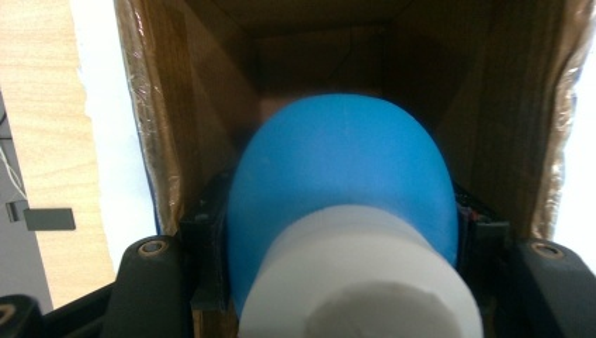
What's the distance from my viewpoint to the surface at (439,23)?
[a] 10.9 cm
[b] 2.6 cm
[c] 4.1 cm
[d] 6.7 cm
[a]

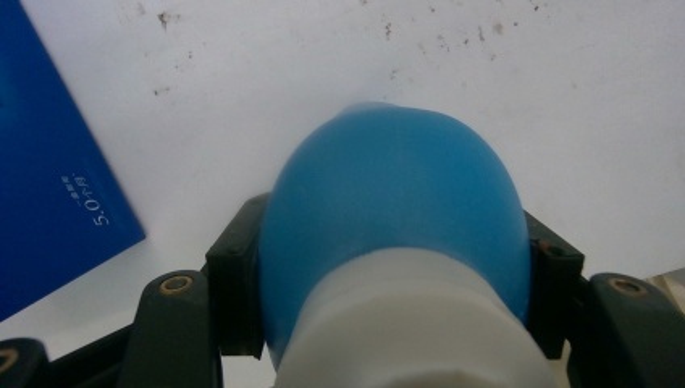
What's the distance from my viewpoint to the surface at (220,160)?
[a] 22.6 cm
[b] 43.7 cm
[a]

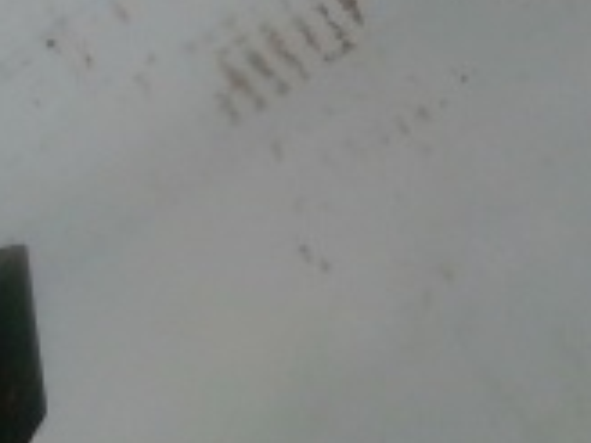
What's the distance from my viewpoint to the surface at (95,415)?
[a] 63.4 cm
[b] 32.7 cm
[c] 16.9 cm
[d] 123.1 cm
[b]

